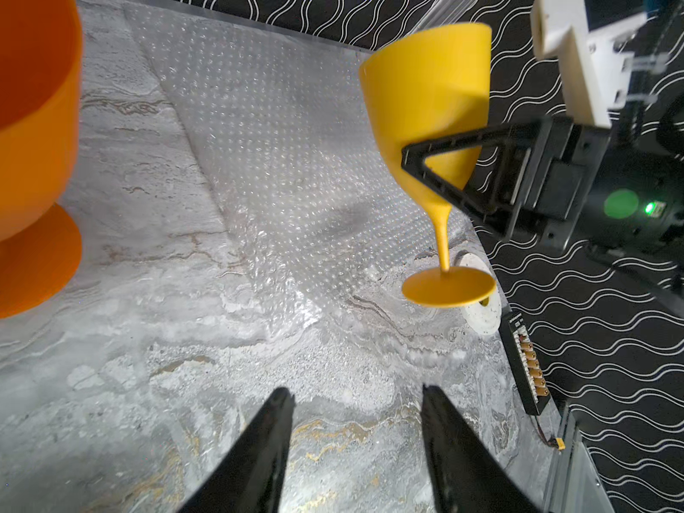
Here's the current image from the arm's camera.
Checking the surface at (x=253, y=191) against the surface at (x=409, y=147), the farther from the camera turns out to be the surface at (x=253, y=191).
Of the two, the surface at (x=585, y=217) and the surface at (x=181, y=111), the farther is the surface at (x=181, y=111).
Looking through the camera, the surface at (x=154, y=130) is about 241 mm away.
